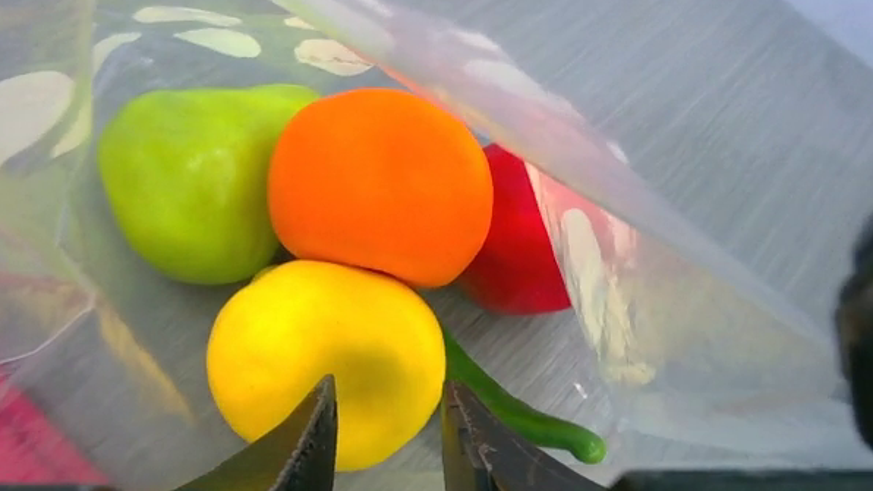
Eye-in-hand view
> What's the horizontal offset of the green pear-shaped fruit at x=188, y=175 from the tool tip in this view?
72 mm to the left
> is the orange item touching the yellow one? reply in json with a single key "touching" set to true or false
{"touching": true}
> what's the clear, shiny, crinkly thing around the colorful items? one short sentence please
it looks like a clear plastic bag.
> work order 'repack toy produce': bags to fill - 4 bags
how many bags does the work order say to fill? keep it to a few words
4 bags
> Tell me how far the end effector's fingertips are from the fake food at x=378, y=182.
Around 69 mm
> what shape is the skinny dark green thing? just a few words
long, thin and slightly curved
